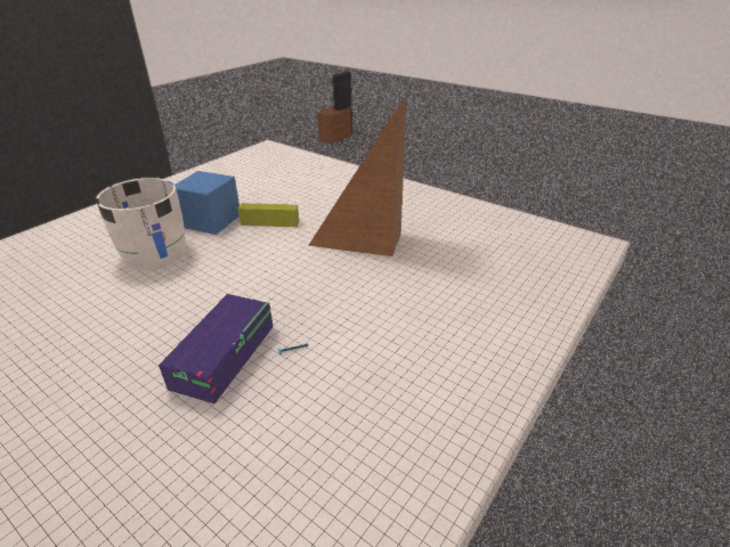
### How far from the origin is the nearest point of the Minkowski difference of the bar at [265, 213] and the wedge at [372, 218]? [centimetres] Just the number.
2.7

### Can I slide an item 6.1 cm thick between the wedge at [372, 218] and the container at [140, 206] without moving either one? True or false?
true

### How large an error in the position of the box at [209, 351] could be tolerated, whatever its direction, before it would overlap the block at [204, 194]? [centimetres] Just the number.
15.7

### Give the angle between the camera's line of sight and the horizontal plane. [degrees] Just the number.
35

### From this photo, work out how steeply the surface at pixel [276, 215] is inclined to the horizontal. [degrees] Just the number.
88

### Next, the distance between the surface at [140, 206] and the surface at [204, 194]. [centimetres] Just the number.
7.0

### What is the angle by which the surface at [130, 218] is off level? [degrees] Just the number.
90

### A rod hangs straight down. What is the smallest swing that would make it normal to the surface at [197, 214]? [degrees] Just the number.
90

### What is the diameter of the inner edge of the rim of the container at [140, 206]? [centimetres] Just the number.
7.0

